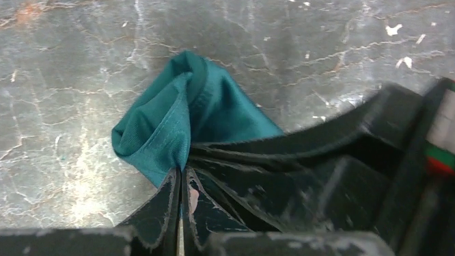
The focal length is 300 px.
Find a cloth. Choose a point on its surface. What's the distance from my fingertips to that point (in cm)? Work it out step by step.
Where the fingertips would meet: pixel (181, 175), depth ≈ 14.9 cm
Cloth: pixel (147, 134), depth ≈ 15.9 cm
Ahead = object depth - fingertip depth = 15.9 - 14.9 = 1.0 cm
Right of the fingertips ≈ -1.8 cm
Down from the fingertips ≈ -2.1 cm
Distance = sqrt(ahead^2 + right^2 + down^2) = sqrt(1.0^2 + (-1.8)^2 + (-2.1)^2) = 2.9 cm
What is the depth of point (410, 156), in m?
0.07
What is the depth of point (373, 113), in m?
0.08
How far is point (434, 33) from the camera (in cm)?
20.3
